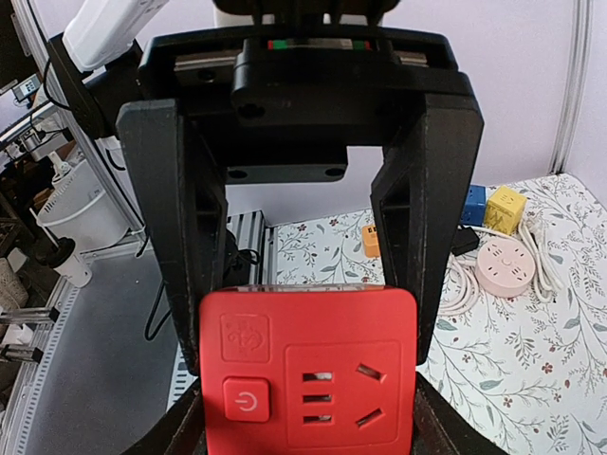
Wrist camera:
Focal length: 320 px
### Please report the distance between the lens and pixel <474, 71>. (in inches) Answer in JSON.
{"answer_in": 19.5}

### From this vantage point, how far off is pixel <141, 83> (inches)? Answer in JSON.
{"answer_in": 3.3}

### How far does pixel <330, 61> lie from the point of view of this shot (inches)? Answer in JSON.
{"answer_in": 3.1}

